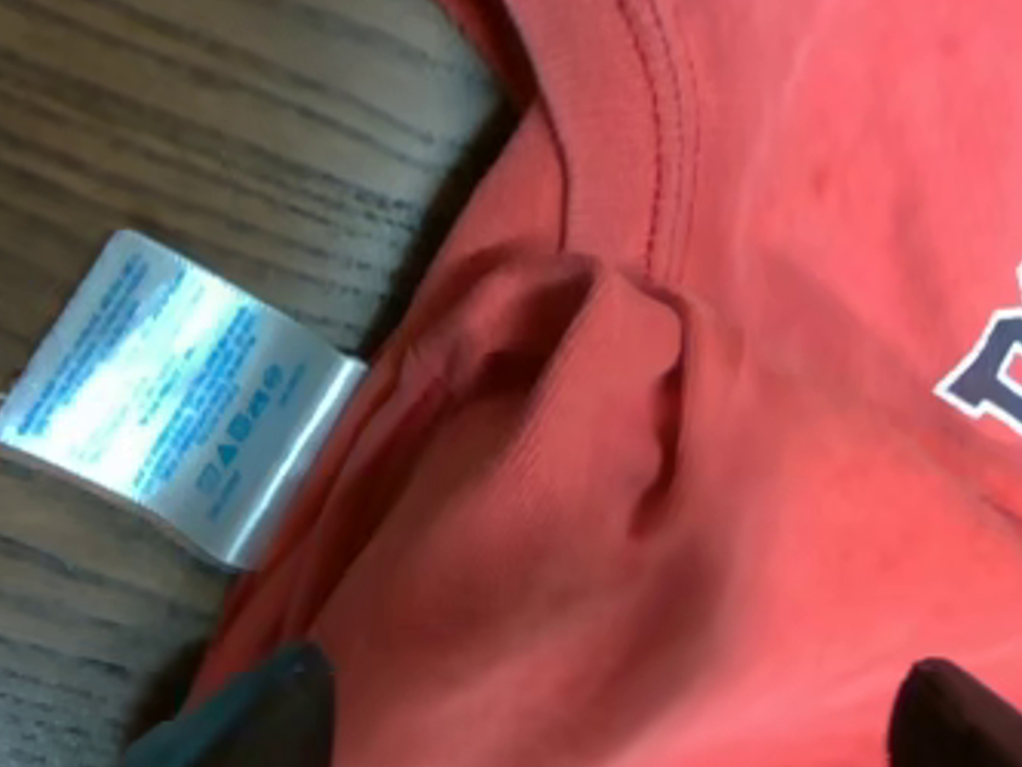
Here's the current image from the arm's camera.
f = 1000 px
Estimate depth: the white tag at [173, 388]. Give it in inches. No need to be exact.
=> 5 in
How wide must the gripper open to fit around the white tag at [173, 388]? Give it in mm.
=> 37 mm
